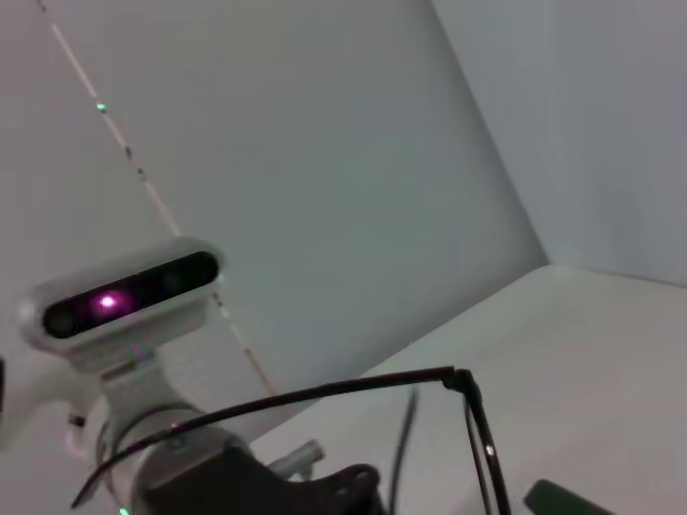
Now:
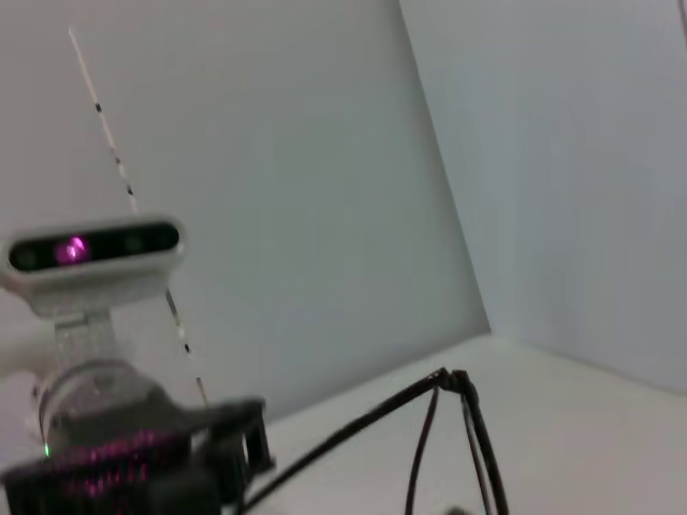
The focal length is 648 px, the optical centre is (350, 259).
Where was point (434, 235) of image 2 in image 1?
[476, 170]
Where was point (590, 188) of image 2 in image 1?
[647, 91]
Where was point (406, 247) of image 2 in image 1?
[447, 188]
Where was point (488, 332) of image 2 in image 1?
[545, 262]
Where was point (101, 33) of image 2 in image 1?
[85, 17]
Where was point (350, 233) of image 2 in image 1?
[385, 183]
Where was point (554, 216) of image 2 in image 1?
[608, 129]
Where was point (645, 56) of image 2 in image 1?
out of view
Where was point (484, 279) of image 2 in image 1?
[538, 208]
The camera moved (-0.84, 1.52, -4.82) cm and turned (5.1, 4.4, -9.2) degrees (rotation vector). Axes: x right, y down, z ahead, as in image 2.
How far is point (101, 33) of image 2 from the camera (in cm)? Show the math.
In image 1: (85, 17)
Lens distortion: small
With the camera's turn undone = (85, 17) rotated by (-5.1, -4.4, 9.2) degrees = (73, 31)
Shift in x = 73 - 101 = -28 px
Pixels from centre = 73 - 350 = -277 px
Depth = (focal length · move right - pixels from centre · move ahead) / shift = (648 · (-0.84) - (-277) · (-4.82)) / (-28) = (-544.32 - 1335.14) / (-28) = -1879.46 / (-28) = 67.1 cm
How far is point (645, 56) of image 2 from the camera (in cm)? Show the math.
In image 1: out of view, so can't triangulate
Depth ≈ 49.8 cm
